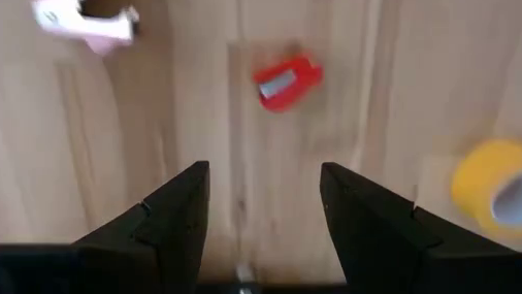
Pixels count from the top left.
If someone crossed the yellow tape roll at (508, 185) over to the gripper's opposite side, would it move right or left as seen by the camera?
Left.
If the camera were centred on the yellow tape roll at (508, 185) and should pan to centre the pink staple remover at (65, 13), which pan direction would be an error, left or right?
Right.
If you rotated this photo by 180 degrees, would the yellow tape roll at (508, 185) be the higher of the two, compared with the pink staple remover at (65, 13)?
Yes.
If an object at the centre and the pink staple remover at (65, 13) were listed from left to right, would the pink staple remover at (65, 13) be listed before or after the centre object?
Before.
